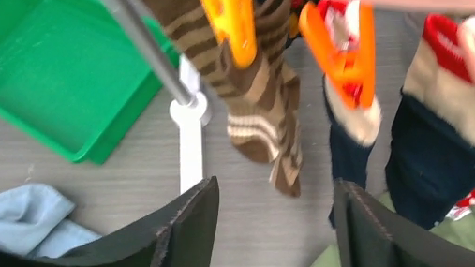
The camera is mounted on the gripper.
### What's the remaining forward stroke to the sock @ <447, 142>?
6.7 cm.

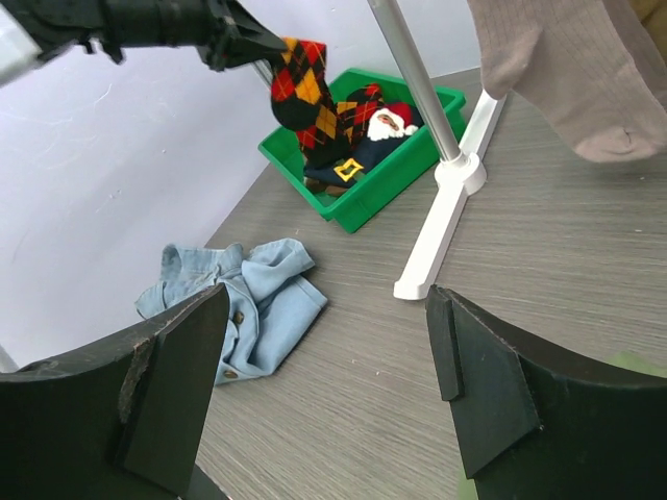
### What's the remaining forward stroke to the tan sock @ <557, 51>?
22.3 cm.

